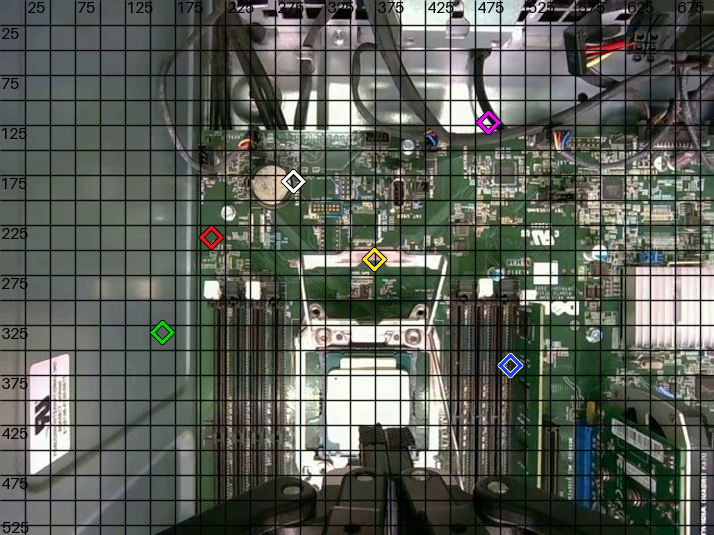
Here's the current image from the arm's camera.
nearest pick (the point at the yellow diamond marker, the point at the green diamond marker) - the point at the green diamond marker
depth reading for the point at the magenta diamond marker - 24.5 cm
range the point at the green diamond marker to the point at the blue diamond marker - 17.2 cm
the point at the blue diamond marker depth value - 22.9 cm
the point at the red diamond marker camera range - 23.3 cm
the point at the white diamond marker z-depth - 23.3 cm
